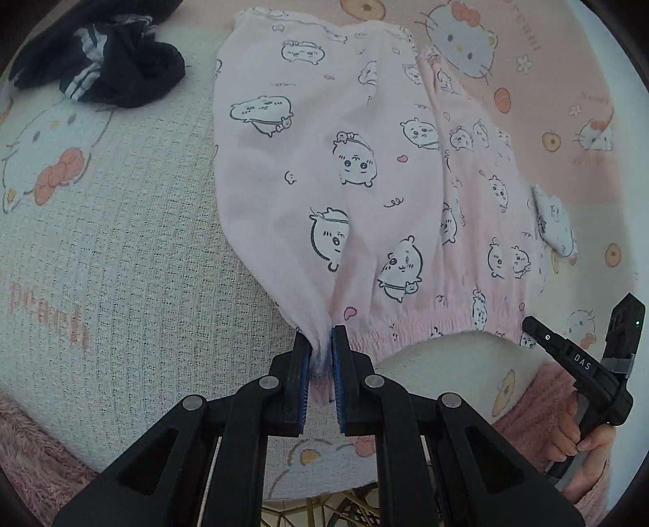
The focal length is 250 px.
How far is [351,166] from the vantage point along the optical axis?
12.7 cm

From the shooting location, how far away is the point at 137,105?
0.101 metres

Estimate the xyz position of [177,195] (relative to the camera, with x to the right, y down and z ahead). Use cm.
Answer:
(-7.1, -3.6, 10.7)

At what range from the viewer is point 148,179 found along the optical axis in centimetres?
10.1

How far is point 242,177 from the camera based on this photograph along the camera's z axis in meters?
0.103

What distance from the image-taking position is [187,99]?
116 mm

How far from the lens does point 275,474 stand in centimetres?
9.9

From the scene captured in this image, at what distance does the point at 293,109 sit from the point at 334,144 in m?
0.030

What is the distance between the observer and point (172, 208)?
10.5cm

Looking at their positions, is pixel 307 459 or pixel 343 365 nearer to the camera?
pixel 343 365

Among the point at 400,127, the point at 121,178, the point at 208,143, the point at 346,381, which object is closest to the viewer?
the point at 346,381

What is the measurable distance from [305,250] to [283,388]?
0.192 feet

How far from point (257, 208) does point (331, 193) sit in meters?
0.038

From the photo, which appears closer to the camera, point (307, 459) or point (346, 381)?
point (346, 381)

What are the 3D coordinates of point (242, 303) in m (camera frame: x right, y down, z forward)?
(-0.035, 0.016, 0.111)

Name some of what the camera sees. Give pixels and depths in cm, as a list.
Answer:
- pink trousers (345, 170): 12.6 cm

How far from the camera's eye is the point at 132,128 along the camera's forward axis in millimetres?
99

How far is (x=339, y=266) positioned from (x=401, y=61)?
0.196 m
